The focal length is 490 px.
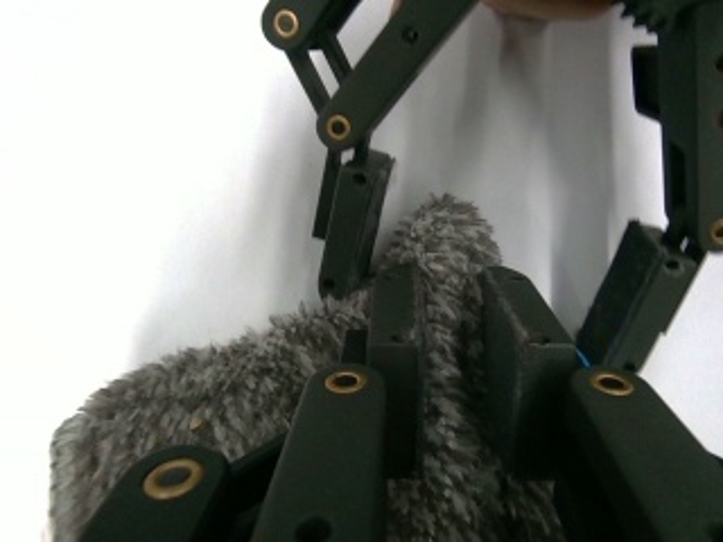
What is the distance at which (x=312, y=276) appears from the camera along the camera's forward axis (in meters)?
0.14

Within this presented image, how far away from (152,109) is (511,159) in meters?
0.12

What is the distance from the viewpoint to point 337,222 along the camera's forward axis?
113 mm

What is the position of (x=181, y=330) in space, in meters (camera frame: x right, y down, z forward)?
(-0.050, 0.017, 0.142)

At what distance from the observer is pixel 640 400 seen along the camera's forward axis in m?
0.06

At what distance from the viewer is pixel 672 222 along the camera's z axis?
99mm

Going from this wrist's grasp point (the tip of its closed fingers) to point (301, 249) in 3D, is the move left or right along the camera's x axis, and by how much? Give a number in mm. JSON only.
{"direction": "left", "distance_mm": 37}

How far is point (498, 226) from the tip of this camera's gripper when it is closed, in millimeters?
44

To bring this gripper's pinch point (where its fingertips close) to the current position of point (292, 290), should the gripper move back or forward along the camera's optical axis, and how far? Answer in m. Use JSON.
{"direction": "forward", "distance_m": 0.031}

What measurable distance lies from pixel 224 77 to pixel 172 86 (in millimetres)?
17

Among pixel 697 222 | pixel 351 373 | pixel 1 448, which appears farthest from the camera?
pixel 1 448

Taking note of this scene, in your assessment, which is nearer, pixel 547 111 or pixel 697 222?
pixel 697 222

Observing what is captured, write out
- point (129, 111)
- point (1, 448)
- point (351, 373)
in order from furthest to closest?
point (129, 111) > point (1, 448) > point (351, 373)

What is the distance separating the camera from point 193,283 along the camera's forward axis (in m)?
0.14

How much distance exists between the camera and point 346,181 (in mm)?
108

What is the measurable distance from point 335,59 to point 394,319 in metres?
0.07

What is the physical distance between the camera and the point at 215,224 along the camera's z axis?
0.15 metres

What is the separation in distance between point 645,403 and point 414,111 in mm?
121

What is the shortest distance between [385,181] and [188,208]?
67 mm

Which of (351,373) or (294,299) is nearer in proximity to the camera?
(351,373)

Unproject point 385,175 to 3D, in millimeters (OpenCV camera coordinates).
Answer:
(6, -23, 117)

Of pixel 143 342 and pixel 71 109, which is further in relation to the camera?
pixel 71 109

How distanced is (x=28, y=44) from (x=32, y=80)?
0.01 metres

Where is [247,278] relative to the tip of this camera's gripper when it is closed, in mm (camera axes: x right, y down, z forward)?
(-52, -5, 33)

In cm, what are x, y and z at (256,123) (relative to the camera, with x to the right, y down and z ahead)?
(-3.3, -4.7, 15.9)

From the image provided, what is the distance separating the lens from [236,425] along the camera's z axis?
0.08 metres

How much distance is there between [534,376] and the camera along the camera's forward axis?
0.07 metres
